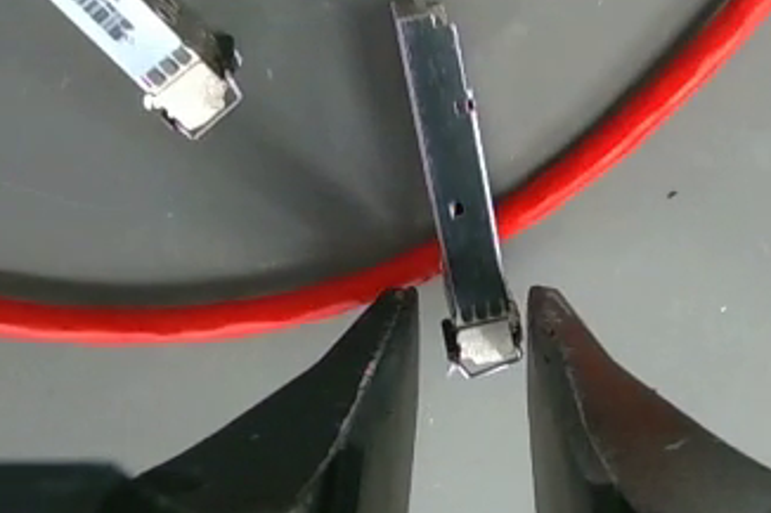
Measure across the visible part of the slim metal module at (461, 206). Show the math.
Physical size ≈ 5.5 cm
Endpoints: (429, 4), (488, 371)
Size in pixels = √((488 − 429)² + (371 − 4)²) = 372 px
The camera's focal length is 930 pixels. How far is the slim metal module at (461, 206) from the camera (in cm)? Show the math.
Distance from the camera = focal length × physical size / size in pixels = 930 × 5.5 / 372 = 13.8 cm
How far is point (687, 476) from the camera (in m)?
0.078
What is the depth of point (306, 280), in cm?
15.5
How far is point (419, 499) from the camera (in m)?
0.187
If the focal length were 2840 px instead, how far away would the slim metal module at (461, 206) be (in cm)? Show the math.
Distance from the camera = focal length × physical size / size in pixels = 2840 × 5.5 / 372 = 42.0 cm
